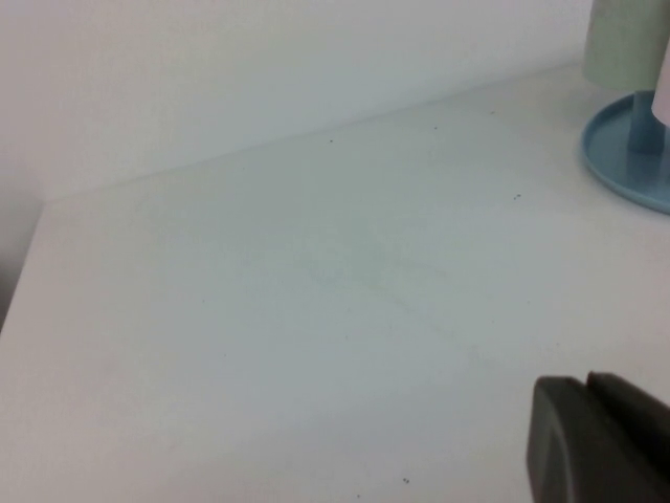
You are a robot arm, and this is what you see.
**How distant is the spot at pixel (x=633, y=454) from the spot at pixel (x=13, y=107)?
a: 58.3 cm b: 96.9 cm c: 35.1 cm**
a

**Now determine: the spot at pixel (x=557, y=80) or the spot at pixel (x=633, y=153), which is farther from the camera?
a: the spot at pixel (x=557, y=80) b: the spot at pixel (x=633, y=153)**
a

**Find the distance between the spot at pixel (x=557, y=80) and the spot at pixel (x=633, y=153).
a: 15.5 cm b: 9.1 cm c: 44.6 cm d: 26.3 cm**
a

**Taking depth into account, what's the distance between the spot at pixel (x=538, y=130) and the spot at pixel (x=330, y=299)?
a: 46.5 cm b: 25.7 cm c: 84.1 cm**
b

**Depth estimate for the spot at pixel (x=633, y=454), please.
a: 1.4 cm b: 4.6 cm c: 2.5 cm d: 8.5 cm**
d

